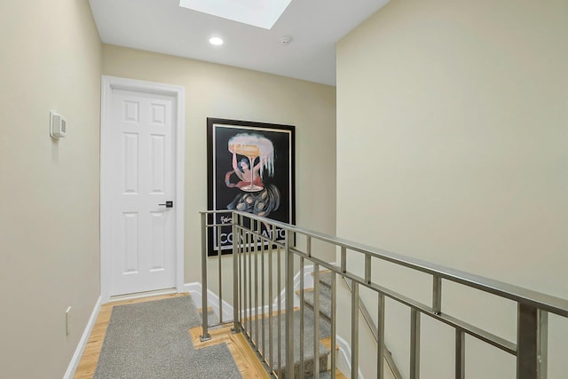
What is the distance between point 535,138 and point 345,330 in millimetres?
2000

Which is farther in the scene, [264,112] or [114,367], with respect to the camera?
[264,112]

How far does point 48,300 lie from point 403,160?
210cm

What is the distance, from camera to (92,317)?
2223 mm

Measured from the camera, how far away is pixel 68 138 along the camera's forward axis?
1616 millimetres

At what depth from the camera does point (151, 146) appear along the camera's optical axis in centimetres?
285

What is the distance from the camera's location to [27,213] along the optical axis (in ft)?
3.62

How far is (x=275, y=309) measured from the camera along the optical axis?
332 cm

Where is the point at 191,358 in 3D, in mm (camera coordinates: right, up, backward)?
(-579, -1053, -1814)

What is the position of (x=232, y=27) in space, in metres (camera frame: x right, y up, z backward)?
(-0.41, 1.31, -2.34)

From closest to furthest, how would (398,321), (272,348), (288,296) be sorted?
(288,296), (272,348), (398,321)

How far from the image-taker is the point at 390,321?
2.06m

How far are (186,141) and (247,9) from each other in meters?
1.31

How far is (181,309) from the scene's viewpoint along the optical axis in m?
2.51

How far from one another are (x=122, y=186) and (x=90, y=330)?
123 centimetres

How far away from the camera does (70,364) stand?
161cm

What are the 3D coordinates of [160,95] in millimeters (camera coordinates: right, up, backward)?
(-1231, 935, -2889)

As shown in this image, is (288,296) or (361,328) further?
(361,328)

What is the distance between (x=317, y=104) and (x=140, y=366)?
10.2 feet

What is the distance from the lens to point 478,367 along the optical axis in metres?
1.53

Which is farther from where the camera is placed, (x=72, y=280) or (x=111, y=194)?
(x=111, y=194)

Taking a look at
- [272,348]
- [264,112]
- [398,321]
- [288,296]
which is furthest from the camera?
[264,112]

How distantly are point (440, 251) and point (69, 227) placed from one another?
7.01 feet
